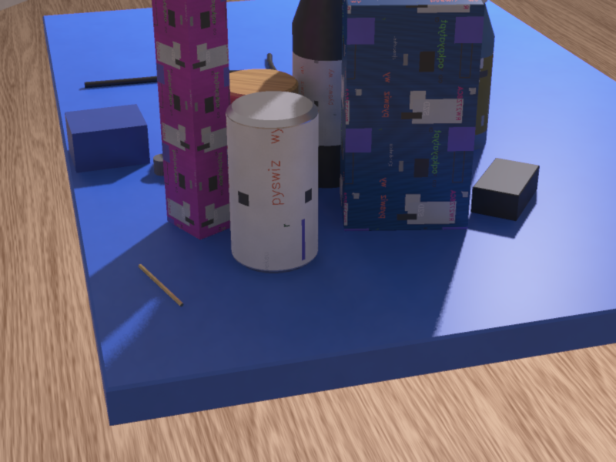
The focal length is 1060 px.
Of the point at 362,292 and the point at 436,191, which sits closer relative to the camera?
the point at 362,292

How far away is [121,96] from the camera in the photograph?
112.0 cm

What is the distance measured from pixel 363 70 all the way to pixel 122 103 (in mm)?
395

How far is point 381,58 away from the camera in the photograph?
780 millimetres

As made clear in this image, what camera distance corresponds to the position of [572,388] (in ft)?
6.641

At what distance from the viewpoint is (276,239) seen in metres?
0.770

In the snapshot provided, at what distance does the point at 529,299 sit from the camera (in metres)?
0.754

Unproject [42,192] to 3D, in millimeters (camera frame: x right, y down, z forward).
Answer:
(-702, -103, 2800)

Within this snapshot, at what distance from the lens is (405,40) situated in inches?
30.49

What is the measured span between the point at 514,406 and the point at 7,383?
0.969 meters

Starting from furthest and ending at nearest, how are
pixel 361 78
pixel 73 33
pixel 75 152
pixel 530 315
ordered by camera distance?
pixel 73 33, pixel 75 152, pixel 361 78, pixel 530 315

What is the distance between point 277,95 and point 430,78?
0.379 ft

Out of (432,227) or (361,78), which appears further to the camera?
(432,227)

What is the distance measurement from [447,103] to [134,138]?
302 millimetres

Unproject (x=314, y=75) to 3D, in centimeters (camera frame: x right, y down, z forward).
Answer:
(0.5, -12.8, 87.3)

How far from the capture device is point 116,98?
1116 millimetres

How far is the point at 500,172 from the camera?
890 mm
